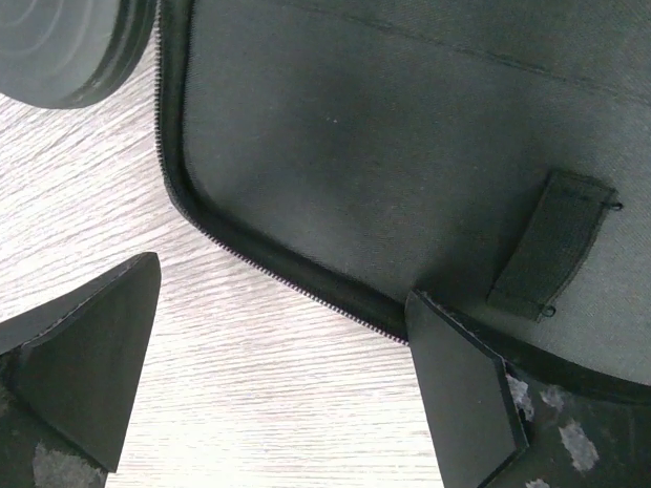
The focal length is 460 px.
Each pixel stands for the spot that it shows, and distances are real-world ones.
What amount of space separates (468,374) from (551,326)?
2.18 inches

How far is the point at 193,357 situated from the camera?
0.678ft

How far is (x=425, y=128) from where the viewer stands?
13.5 centimetres

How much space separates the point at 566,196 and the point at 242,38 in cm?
10.8

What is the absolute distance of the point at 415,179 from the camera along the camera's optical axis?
14.2 cm

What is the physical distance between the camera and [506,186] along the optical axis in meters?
0.13

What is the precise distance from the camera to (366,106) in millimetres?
139

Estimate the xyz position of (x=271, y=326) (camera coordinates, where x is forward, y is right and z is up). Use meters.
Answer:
(0.184, -0.022, -0.034)

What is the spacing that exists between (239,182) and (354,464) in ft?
0.42

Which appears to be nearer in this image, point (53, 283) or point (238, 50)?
point (238, 50)

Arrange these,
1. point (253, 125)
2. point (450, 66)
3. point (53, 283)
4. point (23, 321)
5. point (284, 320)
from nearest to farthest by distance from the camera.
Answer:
point (23, 321), point (450, 66), point (253, 125), point (284, 320), point (53, 283)

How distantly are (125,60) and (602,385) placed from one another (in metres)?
0.17

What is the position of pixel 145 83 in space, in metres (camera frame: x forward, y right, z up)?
(0.164, -0.067, 0.060)

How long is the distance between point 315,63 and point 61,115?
0.12 meters

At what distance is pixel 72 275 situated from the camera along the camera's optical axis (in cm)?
21.7

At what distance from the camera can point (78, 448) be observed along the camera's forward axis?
0.302 ft

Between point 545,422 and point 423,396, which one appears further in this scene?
point 423,396

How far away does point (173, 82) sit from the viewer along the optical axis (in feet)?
0.51

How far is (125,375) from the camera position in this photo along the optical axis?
4.69 inches

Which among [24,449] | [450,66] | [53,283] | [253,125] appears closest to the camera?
[24,449]

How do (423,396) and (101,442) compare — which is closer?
(101,442)

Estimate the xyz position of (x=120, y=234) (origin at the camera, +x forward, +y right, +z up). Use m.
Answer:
(0.196, -0.092, 0.004)

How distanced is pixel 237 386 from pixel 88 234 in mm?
99
